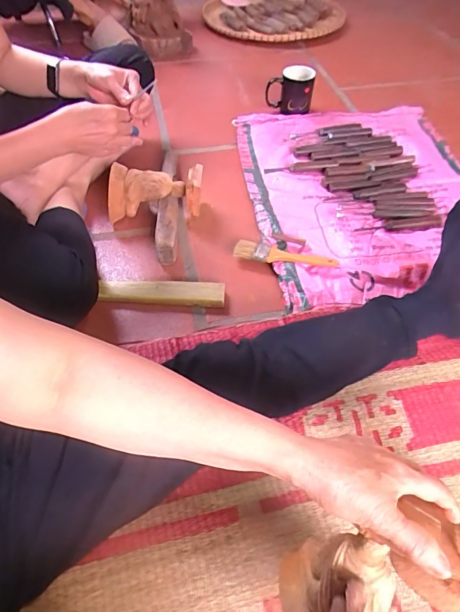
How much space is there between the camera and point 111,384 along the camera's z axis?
310 mm

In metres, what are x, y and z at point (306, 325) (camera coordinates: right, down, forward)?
(0.104, 0.027, 0.553)

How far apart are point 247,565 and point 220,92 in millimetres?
1052

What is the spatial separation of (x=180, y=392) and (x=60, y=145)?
422mm

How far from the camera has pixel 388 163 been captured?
0.872 metres

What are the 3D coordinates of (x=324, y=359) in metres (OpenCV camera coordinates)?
(0.121, 0.069, 0.515)

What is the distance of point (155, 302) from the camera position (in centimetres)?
65.8

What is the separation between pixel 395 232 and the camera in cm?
75.5

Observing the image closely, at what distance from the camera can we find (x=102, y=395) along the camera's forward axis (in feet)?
1.015

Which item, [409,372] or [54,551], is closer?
[54,551]

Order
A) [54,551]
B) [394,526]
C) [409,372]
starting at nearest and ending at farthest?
[394,526]
[54,551]
[409,372]

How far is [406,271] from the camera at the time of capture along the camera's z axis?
0.684 m

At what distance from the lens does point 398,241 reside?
28.97 inches

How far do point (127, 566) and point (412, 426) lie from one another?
39.0 centimetres

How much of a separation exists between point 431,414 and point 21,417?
1.638ft

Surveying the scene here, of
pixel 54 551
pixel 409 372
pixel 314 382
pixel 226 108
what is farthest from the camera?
pixel 226 108

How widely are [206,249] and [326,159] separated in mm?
347

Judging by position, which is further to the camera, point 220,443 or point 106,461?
point 106,461

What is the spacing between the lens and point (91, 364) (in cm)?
30.9

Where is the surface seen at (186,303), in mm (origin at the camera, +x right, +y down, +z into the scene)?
(-71, -4, 662)

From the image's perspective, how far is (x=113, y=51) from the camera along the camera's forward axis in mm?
796

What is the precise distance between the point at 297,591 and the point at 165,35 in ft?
4.088

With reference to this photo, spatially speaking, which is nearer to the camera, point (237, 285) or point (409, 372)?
point (409, 372)
